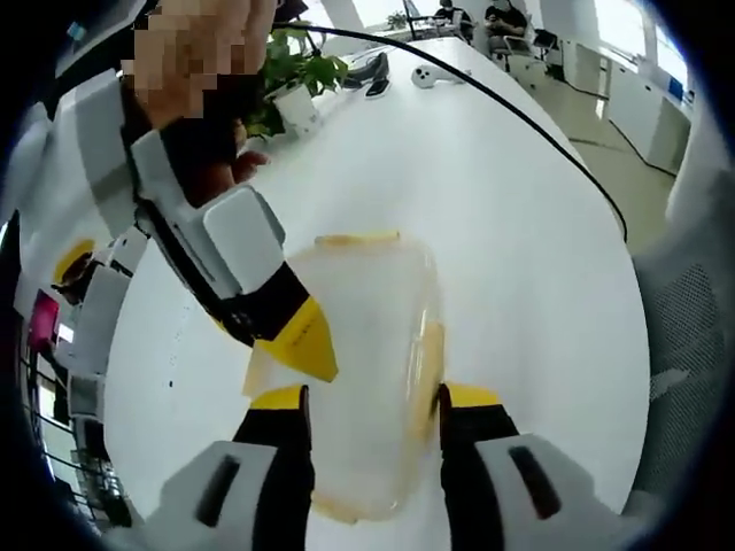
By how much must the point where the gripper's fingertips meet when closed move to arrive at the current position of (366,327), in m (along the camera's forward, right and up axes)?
(0.085, -0.003, 0.005)

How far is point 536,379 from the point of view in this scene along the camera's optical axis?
143 millimetres

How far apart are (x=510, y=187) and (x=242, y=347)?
0.355 m

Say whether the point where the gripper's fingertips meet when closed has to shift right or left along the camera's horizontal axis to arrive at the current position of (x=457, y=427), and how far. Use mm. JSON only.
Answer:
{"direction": "right", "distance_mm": 32}

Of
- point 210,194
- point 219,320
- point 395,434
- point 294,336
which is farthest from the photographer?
point 395,434

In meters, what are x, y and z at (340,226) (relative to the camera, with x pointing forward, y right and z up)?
(0.278, -0.038, 0.057)

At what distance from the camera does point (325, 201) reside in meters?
0.311

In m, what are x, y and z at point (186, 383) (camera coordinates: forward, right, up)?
(0.244, -0.265, -0.155)

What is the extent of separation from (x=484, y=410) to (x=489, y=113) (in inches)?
17.37

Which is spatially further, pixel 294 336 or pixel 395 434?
pixel 395 434

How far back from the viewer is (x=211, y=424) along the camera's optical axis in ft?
0.670

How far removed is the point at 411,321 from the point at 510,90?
0.541 meters

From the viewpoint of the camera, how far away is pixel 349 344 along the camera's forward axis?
0.206 m

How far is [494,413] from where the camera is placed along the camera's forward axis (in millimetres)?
72

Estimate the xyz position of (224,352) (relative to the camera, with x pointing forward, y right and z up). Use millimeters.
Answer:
(246, -181, -95)

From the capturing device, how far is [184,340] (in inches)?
11.19

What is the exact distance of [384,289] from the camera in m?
0.223

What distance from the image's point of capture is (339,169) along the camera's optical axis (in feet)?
1.118

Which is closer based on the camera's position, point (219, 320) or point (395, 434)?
point (219, 320)

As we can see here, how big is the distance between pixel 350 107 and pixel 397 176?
0.333m

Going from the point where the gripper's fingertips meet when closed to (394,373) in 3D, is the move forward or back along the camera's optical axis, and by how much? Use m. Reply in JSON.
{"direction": "forward", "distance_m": 0.059}

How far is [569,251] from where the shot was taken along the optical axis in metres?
0.177

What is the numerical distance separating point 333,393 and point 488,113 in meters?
0.467

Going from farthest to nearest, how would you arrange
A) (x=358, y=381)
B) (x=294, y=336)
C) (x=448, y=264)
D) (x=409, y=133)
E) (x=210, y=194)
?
(x=409, y=133) → (x=448, y=264) → (x=358, y=381) → (x=294, y=336) → (x=210, y=194)

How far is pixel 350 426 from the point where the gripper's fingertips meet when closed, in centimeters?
8.8

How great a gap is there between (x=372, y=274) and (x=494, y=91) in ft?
1.592

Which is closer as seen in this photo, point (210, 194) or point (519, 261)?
point (210, 194)
